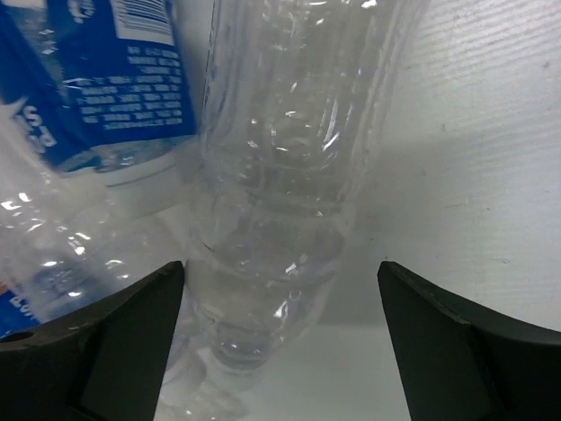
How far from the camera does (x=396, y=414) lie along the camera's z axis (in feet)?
0.694

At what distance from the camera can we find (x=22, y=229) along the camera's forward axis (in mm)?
230

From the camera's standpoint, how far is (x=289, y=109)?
15.2cm

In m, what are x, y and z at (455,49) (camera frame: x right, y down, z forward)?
(0.066, -0.061, 0.133)

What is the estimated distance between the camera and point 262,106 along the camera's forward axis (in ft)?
0.507

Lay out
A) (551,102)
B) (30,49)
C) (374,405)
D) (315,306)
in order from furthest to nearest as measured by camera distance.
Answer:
(374,405), (315,306), (551,102), (30,49)

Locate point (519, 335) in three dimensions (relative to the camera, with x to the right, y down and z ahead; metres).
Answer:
(0.047, 0.024, 0.067)

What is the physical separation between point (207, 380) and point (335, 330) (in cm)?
10.5

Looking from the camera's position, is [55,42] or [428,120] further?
[428,120]

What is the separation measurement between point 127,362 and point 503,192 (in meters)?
0.154

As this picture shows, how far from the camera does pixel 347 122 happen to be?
0.495 ft

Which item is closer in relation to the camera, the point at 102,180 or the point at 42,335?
the point at 42,335

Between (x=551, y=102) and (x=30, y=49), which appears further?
(x=551, y=102)

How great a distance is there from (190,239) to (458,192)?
13.4 cm

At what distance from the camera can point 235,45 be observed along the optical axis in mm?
148

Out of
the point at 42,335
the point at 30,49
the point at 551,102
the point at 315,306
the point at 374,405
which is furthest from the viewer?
the point at 374,405

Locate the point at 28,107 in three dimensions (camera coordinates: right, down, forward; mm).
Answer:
(-79, -32, 110)

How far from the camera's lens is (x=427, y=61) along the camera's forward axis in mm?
136

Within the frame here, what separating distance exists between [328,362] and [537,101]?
0.551 feet

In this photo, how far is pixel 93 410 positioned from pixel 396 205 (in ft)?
0.442

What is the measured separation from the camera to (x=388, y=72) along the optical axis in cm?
14.1

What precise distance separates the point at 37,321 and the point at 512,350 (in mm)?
217

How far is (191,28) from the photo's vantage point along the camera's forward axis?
154 mm
